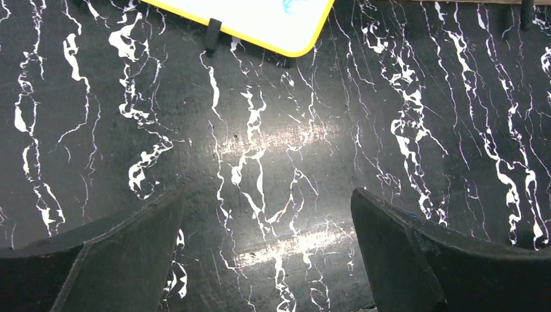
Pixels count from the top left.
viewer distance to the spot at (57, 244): 0.073m
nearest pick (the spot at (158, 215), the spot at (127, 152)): The spot at (158, 215)
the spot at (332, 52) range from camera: 0.359m
